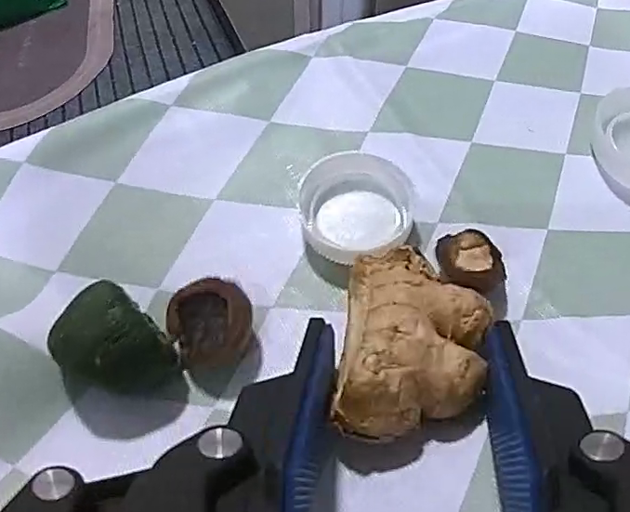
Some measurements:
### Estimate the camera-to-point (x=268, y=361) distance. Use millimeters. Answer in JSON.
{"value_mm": 133}

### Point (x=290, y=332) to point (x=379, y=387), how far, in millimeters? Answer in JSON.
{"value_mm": 38}

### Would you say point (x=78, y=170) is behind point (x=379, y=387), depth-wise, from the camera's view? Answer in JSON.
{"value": true}

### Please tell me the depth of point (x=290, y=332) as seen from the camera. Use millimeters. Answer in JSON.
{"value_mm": 138}

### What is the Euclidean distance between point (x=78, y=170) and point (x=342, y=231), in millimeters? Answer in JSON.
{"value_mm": 80}

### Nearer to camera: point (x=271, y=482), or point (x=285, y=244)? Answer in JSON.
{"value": "point (x=271, y=482)"}

